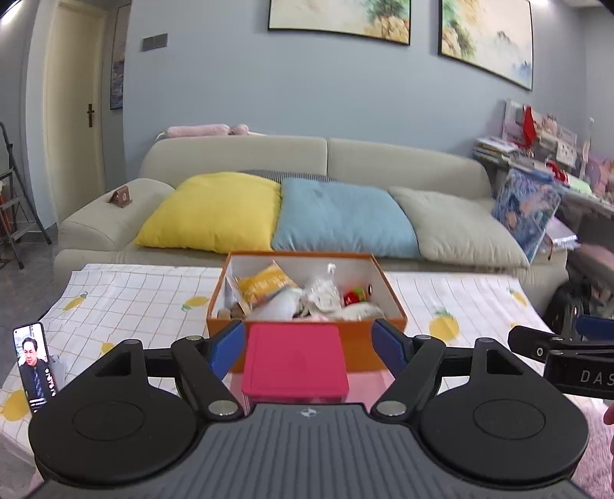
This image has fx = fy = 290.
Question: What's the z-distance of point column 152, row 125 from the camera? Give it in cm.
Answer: 137.9 centimetres.

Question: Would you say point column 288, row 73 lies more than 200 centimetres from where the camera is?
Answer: No.

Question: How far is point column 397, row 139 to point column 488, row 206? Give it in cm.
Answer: 62.9 centimetres.

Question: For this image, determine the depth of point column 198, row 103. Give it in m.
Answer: 1.345 metres.

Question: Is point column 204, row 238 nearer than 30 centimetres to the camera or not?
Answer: No.

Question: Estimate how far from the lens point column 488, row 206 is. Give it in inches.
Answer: 49.8 inches.

